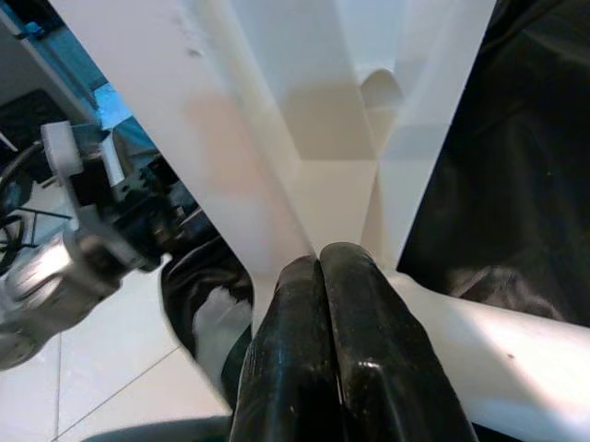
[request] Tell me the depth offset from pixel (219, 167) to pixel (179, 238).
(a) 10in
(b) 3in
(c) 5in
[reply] c
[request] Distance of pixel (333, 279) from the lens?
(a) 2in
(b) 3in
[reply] b
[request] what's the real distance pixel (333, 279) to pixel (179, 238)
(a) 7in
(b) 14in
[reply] a
